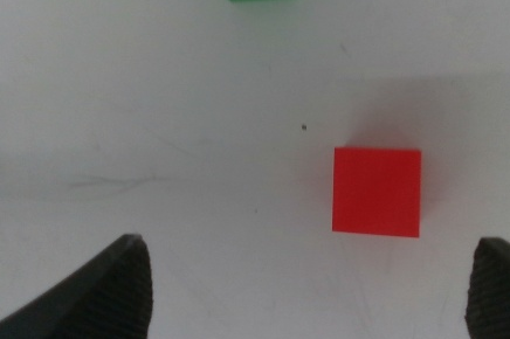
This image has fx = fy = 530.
| true width of the red cube at <378, 191> | 50 millimeters. |
| depth of the red cube at <378, 191> | 300 millimeters. |
